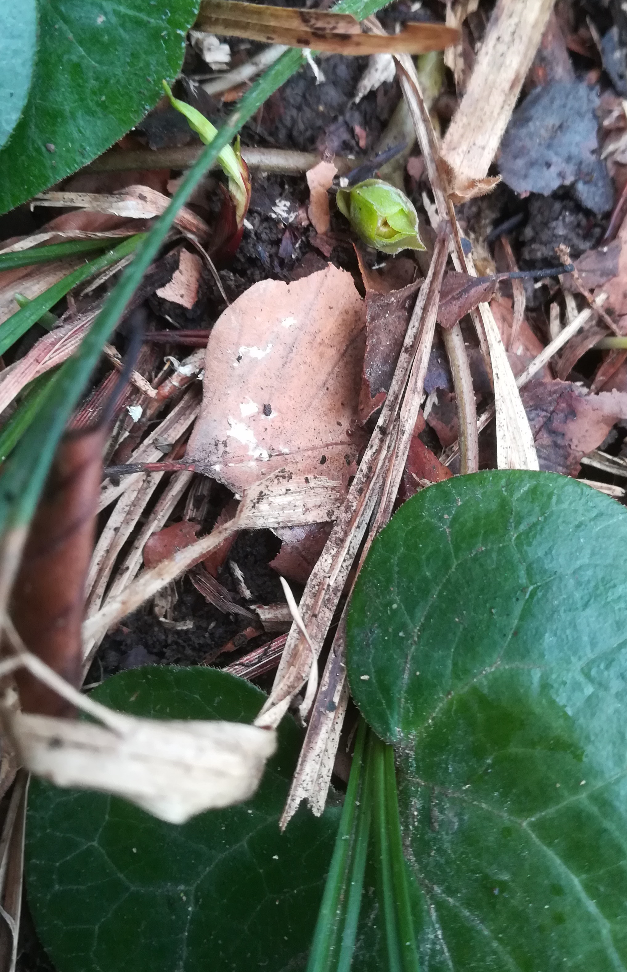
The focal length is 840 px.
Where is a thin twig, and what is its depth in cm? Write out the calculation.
Location: (194, 151)
Endpoints: (91, 162), (358, 160)
Apparent span = √((358 - 91)² + (162 - 160)²) = 267 px
Physical span ≈ 3.8 cm
Depth = focal length · physical span / apparent span = 840 · 3.8 / 267 = 12.0 cm
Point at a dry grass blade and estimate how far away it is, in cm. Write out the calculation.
Location: (386, 498)
Endpoints: (284, 823), (444, 245)
Apparent span = √((444 - 284)² + (823 - 245)²) = 600 px
Physical span ≈ 7.8 cm
Depth = focal length · physical span / apparent span = 840 · 7.8 / 600 = 10.9 cm
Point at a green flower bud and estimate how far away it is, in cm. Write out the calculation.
Location: (381, 216)
Endpoints: (340, 189), (423, 249)
Apparent span = √((423 - 340)² + (249 - 189)²) = 102 px
Physical span ≈ 1.4 cm
Depth = focal length · physical span / apparent span = 840 · 1.4 / 102 = 11.5 cm
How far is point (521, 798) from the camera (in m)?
0.104
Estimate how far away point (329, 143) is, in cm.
12.7
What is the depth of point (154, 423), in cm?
11.8
